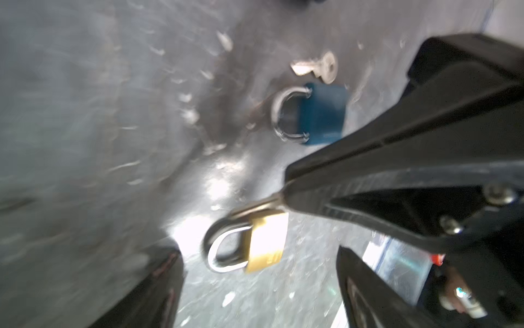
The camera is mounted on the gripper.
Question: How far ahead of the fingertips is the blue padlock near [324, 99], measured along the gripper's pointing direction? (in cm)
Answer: 5.6 cm

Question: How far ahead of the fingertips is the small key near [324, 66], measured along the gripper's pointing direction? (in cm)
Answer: 7.8 cm

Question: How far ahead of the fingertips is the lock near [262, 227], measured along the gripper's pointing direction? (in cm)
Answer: 2.3 cm

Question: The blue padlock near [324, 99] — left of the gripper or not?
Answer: nope

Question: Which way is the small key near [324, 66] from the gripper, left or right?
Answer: right

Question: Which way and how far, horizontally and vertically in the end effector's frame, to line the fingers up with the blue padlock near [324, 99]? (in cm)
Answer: 4.1 cm right and 6.5 cm up

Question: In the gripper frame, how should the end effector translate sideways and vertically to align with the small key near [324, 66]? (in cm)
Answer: 4.6 cm right and 8.2 cm up

